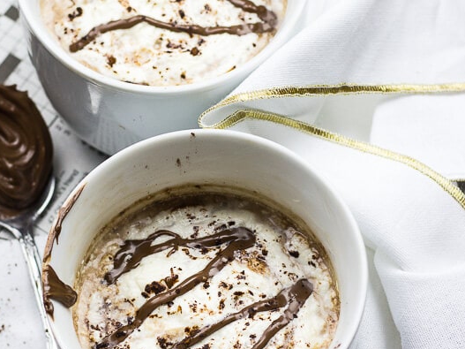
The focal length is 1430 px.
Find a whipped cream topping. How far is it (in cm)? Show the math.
Location: (206, 302)
Endpoints: (73, 307), (335, 302)
Size in the image = sqrt((335 - 73)**2 + (307 - 302)**2) = 262 px
Physical size ~ 8.2 cm
Depth = focal length * physical size / size in the image = 1430 * 8.2 / 262 = 44.8 cm
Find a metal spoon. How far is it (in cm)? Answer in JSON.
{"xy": [35, 275], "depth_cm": 49.3}
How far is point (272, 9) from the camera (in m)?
0.502
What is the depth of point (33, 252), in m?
0.498
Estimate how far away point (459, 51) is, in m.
0.503
